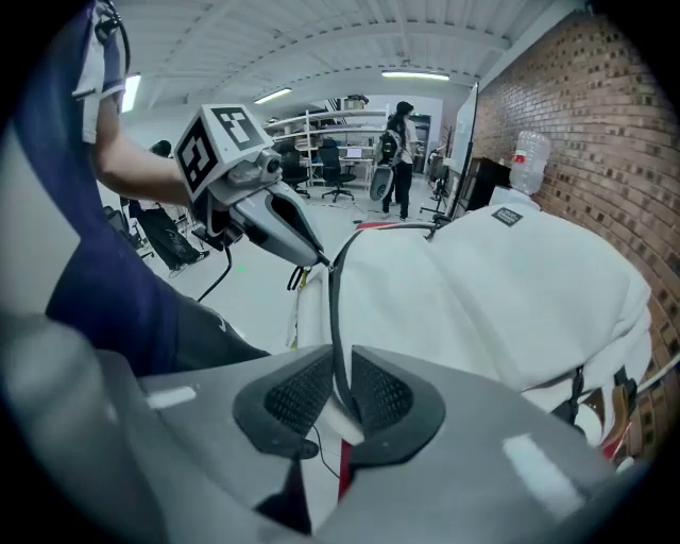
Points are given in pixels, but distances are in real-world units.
What's the as-the-crow-flies distance from the spot at x=304, y=157 to the spot at x=354, y=203?
=> around 7 ft
Compare the spot at x=437, y=265 with the spot at x=345, y=120: which one is closer to the camera?
=> the spot at x=437, y=265
Is the spot at x=323, y=205 nearer the camera than the spot at x=304, y=157, or is it the reverse?
=> the spot at x=323, y=205
distance camera the spot at x=354, y=203
=> around 9 ft
Measure how far the spot at x=345, y=120 and the spot at x=312, y=140 are from each other.
=> around 3 ft
